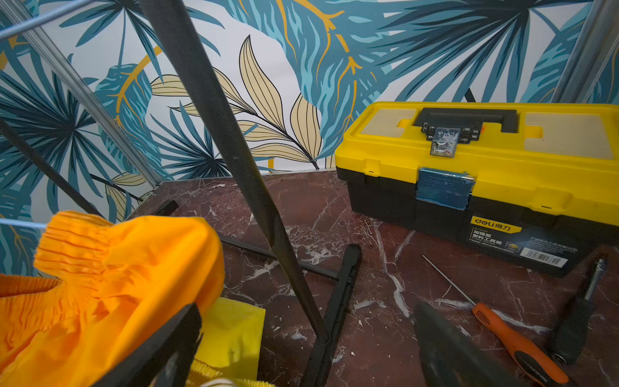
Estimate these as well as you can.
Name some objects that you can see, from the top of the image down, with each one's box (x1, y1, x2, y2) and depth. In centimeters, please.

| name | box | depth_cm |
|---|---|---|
| black metal rack | [0, 0, 362, 387] | 9.7 |
| yellow black toolbox | [335, 102, 619, 277] | 24.7 |
| orange screwdriver | [422, 254, 578, 387] | 23.8 |
| yellow cloth | [194, 297, 266, 380] | 26.0 |

